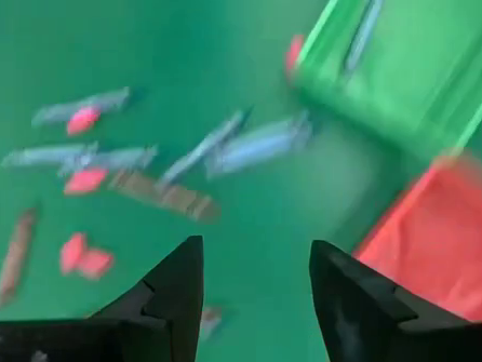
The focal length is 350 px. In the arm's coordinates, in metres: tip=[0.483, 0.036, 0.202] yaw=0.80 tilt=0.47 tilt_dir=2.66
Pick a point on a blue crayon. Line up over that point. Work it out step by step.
Blue crayon: pixel (363, 31)
Where the gripper would land: (269, 237)
Error right in the image ≈ 0.069 m
Error up in the image ≈ 0.148 m
Image right, in the arm's axes = (cos(yaw), sin(yaw)) = (cos(0.80), sin(0.80)) = (0.697, 0.717)
Image up, in the arm's axes = (-sin(yaw), cos(yaw)) = (-0.717, 0.697)
Move = error right × image right + error up × image up = 0.069 × (0.697, 0.717) + 0.148 × (-0.717, 0.697) = (-0.058, 0.153) m
New position = tip + move = (0.483, 0.036) + (-0.058, 0.153) = (0.425, 0.189) m
Length of the move = √((-0.058)² + 0.153²) = 0.164 m
Lined up before moving (within 0.02 m)? 0.164 ≥ 0.02, so no
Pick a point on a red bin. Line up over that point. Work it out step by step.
Red bin: pixel (470, 249)
Where the gripper would land: (269, 237)
Error right in the image ≈ 0.148 m
Error up in the image ≈ -0.008 m
Image right, in the arm's axes = (cos(yaw), sin(yaw)) = (cos(0.80), sin(0.80)) = (0.697, 0.717)
Image up, in the arm's axes = (-sin(yaw), cos(yaw)) = (-0.717, 0.697)
Move = error right × image right + error up × image up = 0.148 × (0.697, 0.717) + (-0.008) × (-0.717, 0.697) = (0.109, 0.101) m
New position = tip + move = (0.483, 0.036) + (0.109, 0.101) = (0.592, 0.137) m
Length of the move = √(0.109² + 0.101²) = 0.149 m
Lined up before moving (within 0.02 m)? 0.149 ≥ 0.02, so no
